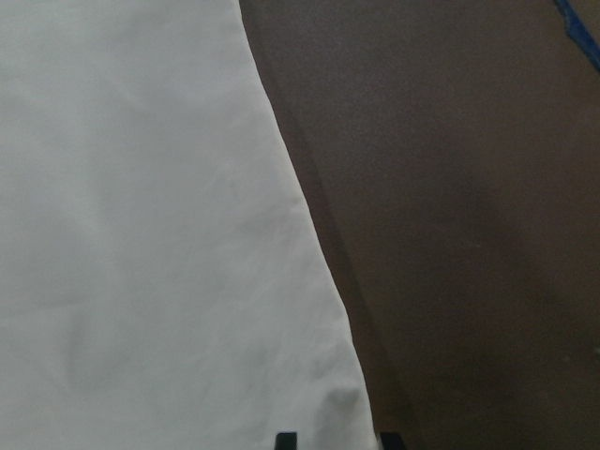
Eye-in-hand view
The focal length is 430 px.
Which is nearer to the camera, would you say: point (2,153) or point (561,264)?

Point (561,264)

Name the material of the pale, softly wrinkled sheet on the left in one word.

Fabric

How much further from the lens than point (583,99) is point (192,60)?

33 mm

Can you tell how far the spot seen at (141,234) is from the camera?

202 mm

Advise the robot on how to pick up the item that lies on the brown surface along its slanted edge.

Pinch the slanted edge gently and lift slowly so the soft material doesn't slip or bunch up.

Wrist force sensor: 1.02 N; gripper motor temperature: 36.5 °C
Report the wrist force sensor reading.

The wrist force sensor reads 1.02 N.

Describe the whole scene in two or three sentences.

A pale grey or white cloth with faint wrinkles covers the left side of the view, its edge running diagonally down a dark brown surface. A bit of something blue shows in the top right corner, and two small dark tips, probably the gripper's, poke in at the bottom.

